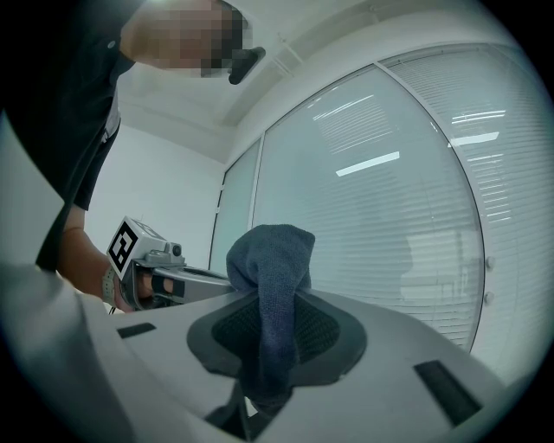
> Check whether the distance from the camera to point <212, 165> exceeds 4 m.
No
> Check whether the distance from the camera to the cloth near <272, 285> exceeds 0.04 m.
Yes
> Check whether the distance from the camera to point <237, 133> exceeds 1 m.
Yes
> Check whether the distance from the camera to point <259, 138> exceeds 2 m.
No
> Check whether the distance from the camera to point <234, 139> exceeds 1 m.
Yes
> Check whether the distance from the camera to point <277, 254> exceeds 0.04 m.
Yes
